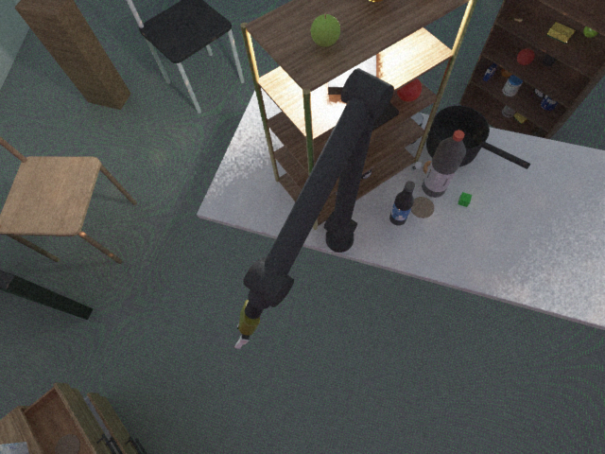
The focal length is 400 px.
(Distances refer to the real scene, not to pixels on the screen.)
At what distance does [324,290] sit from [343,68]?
4.870ft

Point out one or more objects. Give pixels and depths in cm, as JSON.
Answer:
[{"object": "pot", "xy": [472, 130], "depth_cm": 153.8}, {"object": "bottle", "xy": [403, 204], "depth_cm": 128.3}, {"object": "coaster", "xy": [423, 207], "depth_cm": 143.5}]

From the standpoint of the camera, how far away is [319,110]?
1.005 metres

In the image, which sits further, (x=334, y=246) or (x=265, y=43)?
(x=334, y=246)

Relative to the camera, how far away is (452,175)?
132.7cm

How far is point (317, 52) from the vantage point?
0.860 m

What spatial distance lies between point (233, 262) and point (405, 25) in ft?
5.376

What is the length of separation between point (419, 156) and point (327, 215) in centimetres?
40.9

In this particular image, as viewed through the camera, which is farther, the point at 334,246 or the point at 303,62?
the point at 334,246

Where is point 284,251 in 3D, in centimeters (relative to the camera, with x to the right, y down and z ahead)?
(-3.8, 5.0, 83.0)

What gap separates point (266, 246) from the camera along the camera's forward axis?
7.495 feet

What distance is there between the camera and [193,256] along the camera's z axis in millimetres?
2283

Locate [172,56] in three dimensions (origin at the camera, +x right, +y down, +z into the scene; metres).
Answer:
(-0.756, -0.992, 2.317)

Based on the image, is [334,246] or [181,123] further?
[181,123]

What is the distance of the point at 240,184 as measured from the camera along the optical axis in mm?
1523

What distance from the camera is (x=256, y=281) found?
83.4 centimetres

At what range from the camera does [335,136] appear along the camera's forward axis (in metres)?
0.815

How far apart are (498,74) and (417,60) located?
1.725 meters
